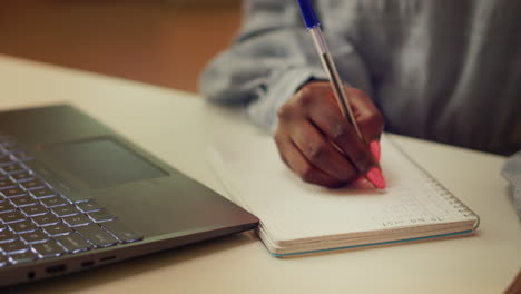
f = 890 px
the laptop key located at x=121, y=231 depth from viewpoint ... 0.520 m
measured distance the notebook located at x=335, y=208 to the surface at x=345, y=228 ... 0.030 m
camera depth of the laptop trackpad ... 0.634 m
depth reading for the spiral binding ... 0.600 m
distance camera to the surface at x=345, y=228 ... 0.547 m
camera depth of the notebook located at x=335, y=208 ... 0.576 m
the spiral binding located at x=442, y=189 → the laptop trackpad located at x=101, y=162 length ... 0.239 m
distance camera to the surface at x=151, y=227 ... 0.529 m
